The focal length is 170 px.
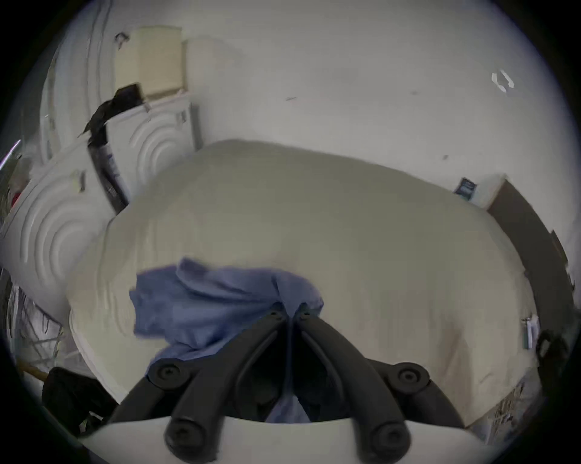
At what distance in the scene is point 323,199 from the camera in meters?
0.519

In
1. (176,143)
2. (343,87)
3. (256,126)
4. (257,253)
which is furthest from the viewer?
(256,126)

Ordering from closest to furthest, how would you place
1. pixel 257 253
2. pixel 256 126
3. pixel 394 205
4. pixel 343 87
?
pixel 257 253
pixel 394 205
pixel 343 87
pixel 256 126

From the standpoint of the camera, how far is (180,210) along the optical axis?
44.0 centimetres

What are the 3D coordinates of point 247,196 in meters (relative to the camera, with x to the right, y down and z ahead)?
(-0.130, -0.111, 0.502)

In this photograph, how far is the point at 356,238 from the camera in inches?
16.17

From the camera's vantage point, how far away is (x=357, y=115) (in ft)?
2.367

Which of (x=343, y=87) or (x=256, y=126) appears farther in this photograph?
(x=256, y=126)

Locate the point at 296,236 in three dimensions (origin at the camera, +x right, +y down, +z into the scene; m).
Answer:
(0.013, 0.009, 0.402)

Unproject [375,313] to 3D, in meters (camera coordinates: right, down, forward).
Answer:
(0.161, 0.155, 0.279)

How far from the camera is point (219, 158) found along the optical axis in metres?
0.715

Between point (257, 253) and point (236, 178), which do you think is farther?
point (236, 178)

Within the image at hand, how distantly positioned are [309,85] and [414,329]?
1049 mm

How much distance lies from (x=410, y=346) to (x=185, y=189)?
760 millimetres

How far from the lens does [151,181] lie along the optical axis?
2.096 ft

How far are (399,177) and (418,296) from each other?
27.65 inches

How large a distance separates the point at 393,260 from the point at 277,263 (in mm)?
277

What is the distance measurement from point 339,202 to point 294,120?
0.621m

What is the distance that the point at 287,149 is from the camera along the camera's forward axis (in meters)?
0.854

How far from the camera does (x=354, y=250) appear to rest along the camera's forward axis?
1.254 ft

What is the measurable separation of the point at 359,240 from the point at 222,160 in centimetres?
65.9

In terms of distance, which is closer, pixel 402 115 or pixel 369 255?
pixel 369 255

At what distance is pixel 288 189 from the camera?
1.776 feet
